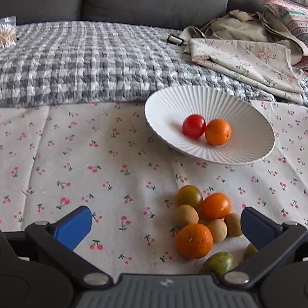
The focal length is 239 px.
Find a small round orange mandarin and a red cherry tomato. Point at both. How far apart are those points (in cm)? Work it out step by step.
Small round orange mandarin: at (218, 132), depth ≈ 35.6 cm
Red cherry tomato: at (193, 126), depth ≈ 36.4 cm
Offset in the image plane ≈ 3.8 cm
Depth offset = 36.4 − 35.6 = 0.8 cm
Straight-line distance = √(offset in the image plane² + depth offset²) = √(3.8² + 0.8²) = 3.9 cm
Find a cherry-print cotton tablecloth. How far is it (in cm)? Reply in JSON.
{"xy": [41, 168], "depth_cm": 29.2}
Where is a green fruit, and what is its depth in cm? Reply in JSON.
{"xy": [218, 261], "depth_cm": 20.8}
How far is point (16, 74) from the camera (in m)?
0.375
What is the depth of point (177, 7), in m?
0.780
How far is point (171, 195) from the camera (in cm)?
29.2
